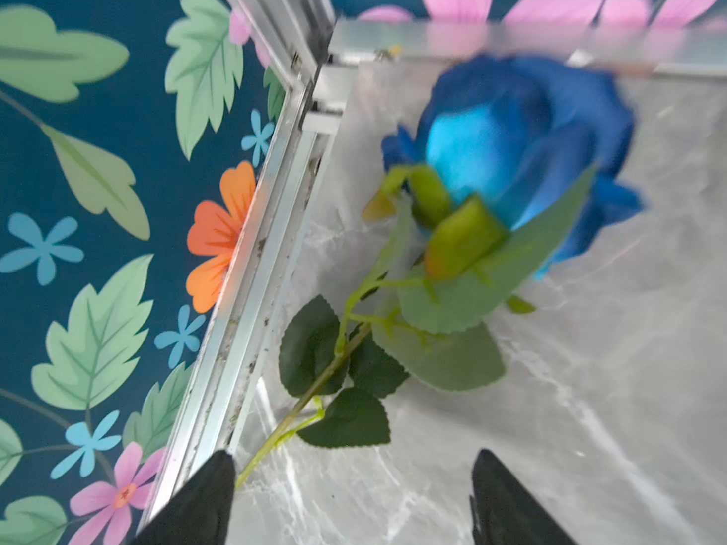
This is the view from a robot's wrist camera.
1. How much is the distance from point (149, 429) to the counter at (671, 339)?
26.7 centimeters.
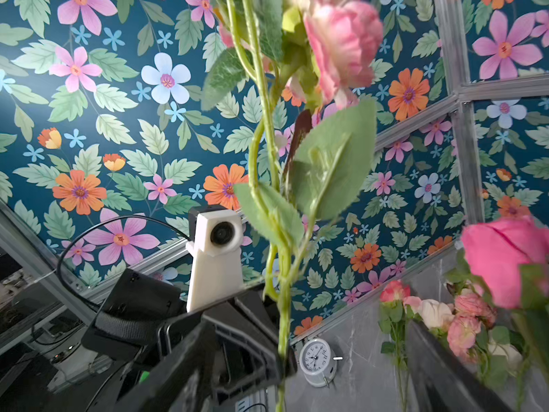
2. How much is the distance from the small white clock at (317, 358) to point (212, 226)?
50.1 centimeters.
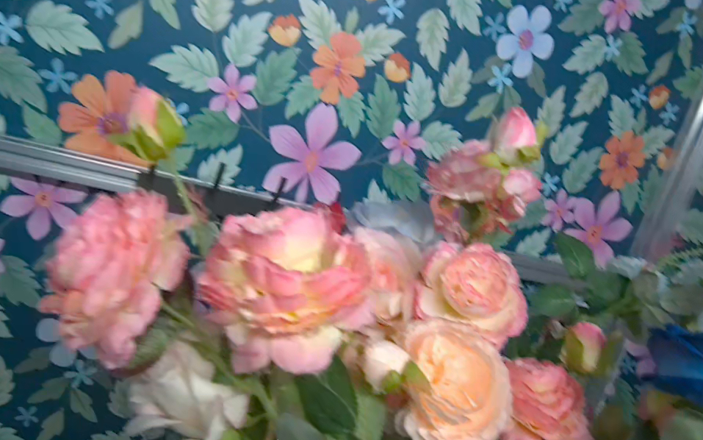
3. How much is the distance from the flowers at (292, 291) to point (396, 263)?
17.9 centimeters.
